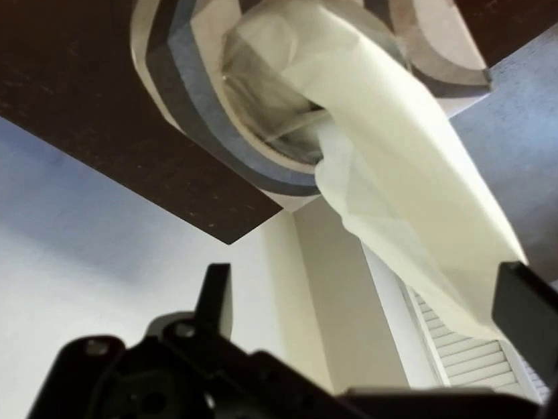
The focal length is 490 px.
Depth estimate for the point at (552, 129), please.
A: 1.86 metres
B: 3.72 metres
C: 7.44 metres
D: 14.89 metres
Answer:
A
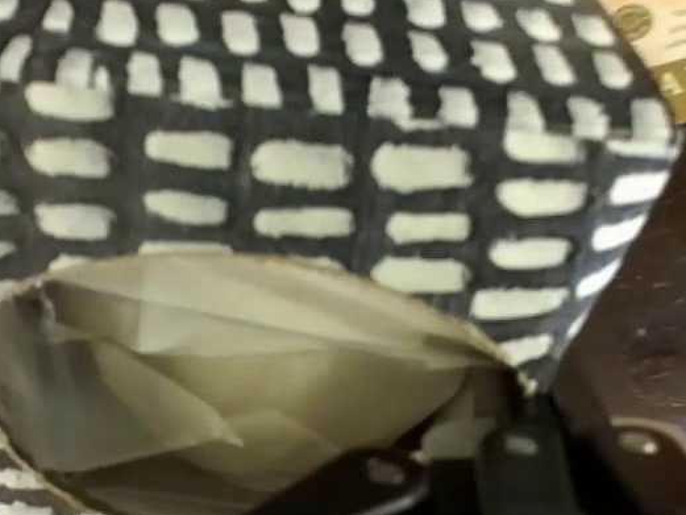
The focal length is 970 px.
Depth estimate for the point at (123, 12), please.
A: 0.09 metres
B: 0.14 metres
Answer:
B
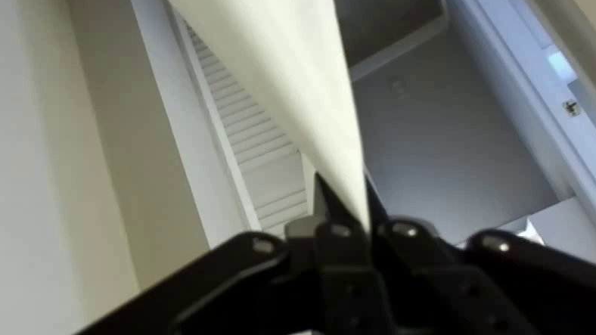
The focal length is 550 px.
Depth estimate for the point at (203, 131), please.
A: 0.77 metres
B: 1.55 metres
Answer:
B
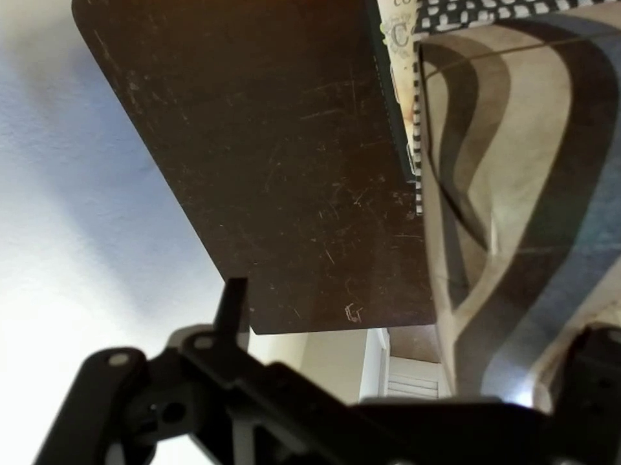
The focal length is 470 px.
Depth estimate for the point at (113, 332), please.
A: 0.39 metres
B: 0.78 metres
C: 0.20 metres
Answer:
B
